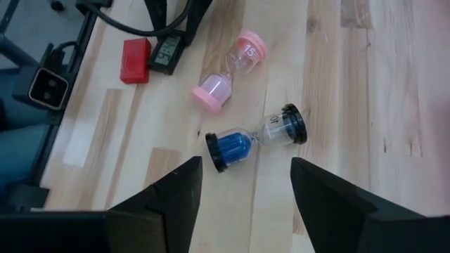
The black cap at 209,137 lies roughly 137 millimetres from the fingertips.
Relative to my fingers, the black-capped blue sand timer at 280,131 is on my right.
To grasp the small black digital clock, the jaws have to slide left.
Measured along the approach axis, the fingertips are short of the black-capped blue sand timer by 124 millimetres.
Aligning the TCP with the red block requires a shift to the left.
